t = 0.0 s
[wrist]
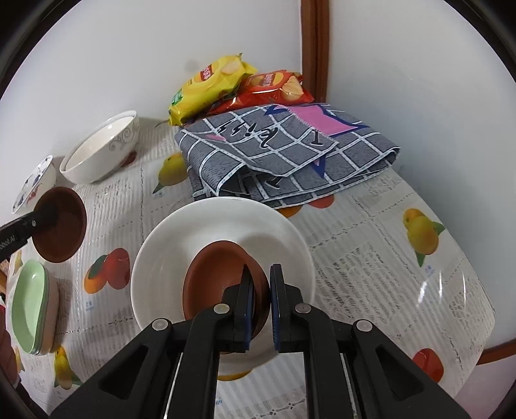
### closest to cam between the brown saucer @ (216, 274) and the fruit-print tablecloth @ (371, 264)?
the brown saucer

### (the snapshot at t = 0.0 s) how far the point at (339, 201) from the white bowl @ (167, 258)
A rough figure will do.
19cm

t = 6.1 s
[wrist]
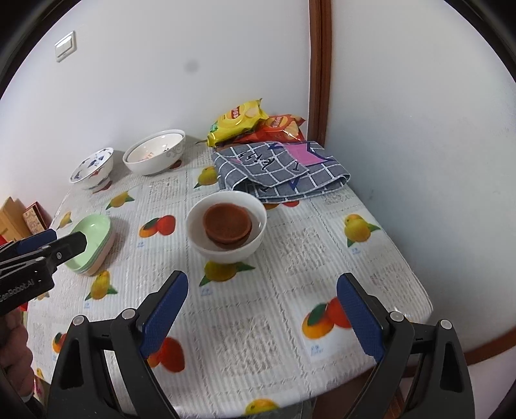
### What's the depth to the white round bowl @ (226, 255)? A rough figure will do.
25cm

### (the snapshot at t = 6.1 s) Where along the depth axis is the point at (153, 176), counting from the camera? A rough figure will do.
48cm

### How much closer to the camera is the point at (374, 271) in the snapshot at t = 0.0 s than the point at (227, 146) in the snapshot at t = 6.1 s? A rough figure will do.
37cm

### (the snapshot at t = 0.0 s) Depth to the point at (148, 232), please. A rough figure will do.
20cm

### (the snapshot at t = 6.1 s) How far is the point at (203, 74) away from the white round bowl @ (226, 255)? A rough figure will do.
54cm

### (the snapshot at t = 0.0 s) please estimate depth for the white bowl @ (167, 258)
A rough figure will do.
14cm

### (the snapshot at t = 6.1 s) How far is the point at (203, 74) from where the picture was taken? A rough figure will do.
46cm

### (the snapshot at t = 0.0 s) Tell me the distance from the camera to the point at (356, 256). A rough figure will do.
18cm

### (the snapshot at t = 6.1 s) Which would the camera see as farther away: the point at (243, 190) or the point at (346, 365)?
the point at (243, 190)

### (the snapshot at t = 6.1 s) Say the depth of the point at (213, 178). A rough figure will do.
45cm

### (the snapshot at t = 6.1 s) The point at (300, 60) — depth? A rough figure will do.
49cm

